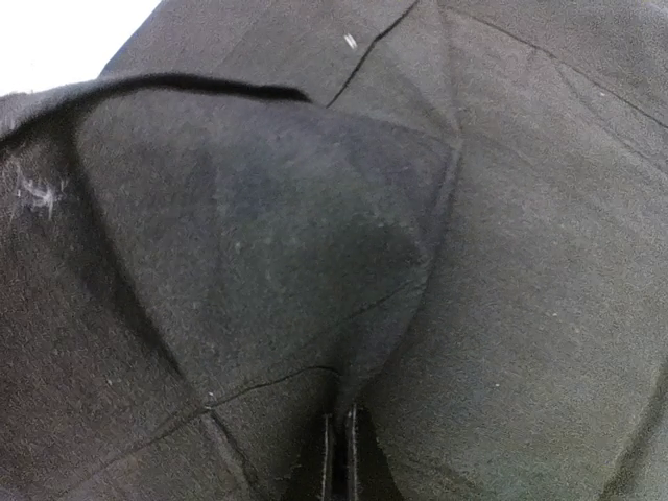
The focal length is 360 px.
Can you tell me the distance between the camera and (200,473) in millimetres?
96

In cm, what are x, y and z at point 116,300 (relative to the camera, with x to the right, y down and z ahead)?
(-7.3, 1.8, 11.0)

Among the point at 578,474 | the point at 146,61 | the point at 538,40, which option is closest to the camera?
the point at 578,474

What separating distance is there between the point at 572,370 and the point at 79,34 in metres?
0.31

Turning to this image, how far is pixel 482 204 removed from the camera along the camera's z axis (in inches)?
4.33

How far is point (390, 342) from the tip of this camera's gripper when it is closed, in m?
0.03

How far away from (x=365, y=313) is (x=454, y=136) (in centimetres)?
6.8

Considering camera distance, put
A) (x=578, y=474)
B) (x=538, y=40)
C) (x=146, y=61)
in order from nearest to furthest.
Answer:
(x=578, y=474) → (x=538, y=40) → (x=146, y=61)

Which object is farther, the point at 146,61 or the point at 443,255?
the point at 146,61

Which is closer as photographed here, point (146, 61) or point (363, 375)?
point (363, 375)

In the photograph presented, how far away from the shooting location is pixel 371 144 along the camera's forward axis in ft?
0.38

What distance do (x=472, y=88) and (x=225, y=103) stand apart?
0.307ft

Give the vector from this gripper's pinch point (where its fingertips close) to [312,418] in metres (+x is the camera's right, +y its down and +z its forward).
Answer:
(-0.005, 0.000, 0.008)

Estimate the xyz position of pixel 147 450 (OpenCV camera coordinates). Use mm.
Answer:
(-59, 67, 96)

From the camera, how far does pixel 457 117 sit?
11.8 centimetres

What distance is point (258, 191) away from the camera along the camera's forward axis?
115 mm

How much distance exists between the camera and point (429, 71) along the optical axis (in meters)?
0.12

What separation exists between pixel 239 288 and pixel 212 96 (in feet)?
0.24

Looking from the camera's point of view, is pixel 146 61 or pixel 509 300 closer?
pixel 509 300

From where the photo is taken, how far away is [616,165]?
106 millimetres

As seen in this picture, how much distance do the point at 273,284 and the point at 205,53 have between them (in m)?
0.11

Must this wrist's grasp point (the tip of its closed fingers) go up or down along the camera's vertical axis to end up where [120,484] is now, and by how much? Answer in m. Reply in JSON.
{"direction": "down", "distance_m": 0.030}

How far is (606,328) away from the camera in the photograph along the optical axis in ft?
0.31

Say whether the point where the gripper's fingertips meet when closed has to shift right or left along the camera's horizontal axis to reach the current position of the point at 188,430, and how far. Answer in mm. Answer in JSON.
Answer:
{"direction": "left", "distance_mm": 45}

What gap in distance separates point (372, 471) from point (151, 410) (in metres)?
0.08

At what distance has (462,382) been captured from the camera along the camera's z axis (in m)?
0.10

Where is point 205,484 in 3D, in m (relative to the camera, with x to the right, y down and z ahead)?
(-0.039, 0.077, 0.095)
